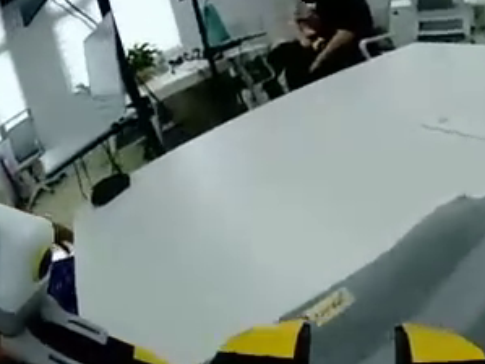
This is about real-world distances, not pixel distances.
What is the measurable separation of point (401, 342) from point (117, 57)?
77.6 cm

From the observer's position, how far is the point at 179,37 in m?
3.929

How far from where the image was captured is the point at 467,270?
21.6 centimetres

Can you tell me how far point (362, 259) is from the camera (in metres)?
0.298

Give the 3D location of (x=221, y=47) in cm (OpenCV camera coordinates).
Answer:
(-14.6, -72.6, 180.1)

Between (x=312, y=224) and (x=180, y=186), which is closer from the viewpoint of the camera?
(x=312, y=224)

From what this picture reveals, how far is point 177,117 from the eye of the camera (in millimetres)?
2287

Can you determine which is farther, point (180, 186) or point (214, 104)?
point (214, 104)

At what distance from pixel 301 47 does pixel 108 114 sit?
1.613 metres

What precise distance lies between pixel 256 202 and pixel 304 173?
0.272ft

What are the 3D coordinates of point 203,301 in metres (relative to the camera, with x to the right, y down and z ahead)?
(-0.044, 0.117, 0.329)

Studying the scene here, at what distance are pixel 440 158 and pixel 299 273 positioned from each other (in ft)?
0.802

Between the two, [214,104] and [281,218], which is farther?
[214,104]

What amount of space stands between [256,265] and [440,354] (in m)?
0.278

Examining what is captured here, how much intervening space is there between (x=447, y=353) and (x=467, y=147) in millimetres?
407

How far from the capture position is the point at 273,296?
0.303 meters

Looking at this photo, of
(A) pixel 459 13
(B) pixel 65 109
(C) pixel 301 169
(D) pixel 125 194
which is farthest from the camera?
(B) pixel 65 109

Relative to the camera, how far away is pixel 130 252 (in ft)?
1.508

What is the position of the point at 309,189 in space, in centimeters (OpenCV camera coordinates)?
(8.6, 1.0, 43.7)

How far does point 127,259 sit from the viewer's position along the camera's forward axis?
448 mm

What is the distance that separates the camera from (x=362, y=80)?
2.601 ft

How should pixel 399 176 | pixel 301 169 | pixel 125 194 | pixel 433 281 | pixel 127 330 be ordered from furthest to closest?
pixel 125 194 > pixel 301 169 > pixel 399 176 > pixel 127 330 > pixel 433 281

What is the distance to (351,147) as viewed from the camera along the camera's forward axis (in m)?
0.498
